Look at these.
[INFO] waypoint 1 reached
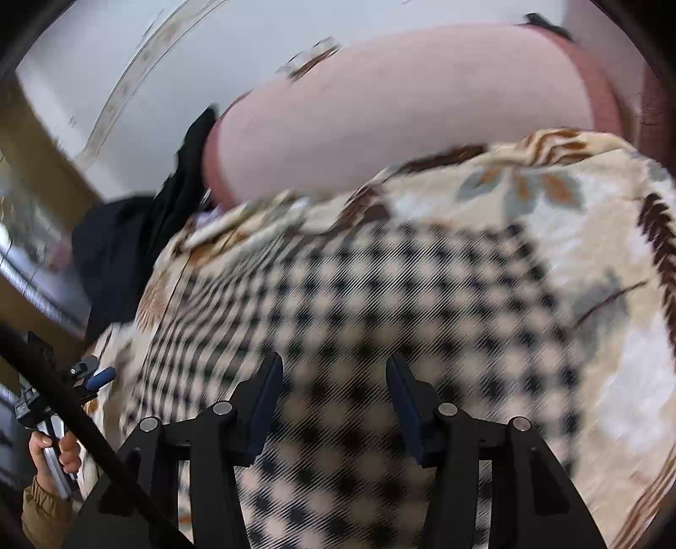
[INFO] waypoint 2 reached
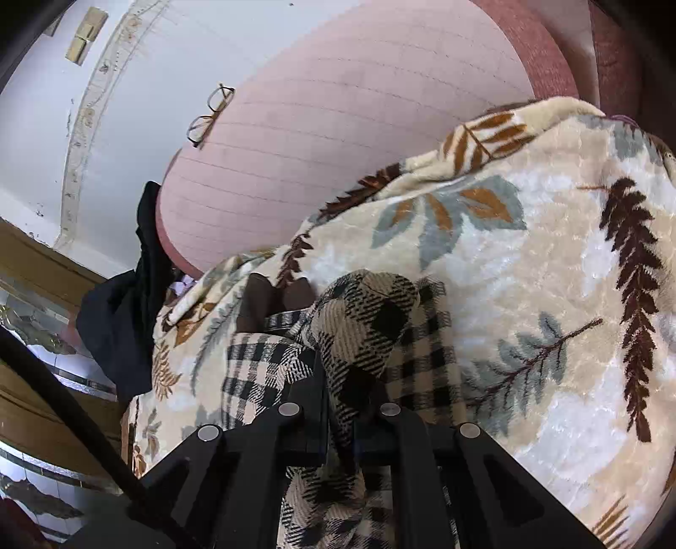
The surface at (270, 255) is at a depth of 423 mm.
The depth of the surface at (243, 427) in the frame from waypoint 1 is 69 mm.
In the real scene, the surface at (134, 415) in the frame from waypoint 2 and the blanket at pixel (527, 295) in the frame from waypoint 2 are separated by 961 mm, point to point.
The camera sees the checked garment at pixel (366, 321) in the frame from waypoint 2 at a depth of 99 mm.
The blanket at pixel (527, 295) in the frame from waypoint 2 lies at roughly 165 mm from the camera.
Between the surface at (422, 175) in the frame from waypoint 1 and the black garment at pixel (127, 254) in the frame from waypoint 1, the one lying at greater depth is the black garment at pixel (127, 254) in the frame from waypoint 1.
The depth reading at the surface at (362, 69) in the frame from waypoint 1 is 268 mm.
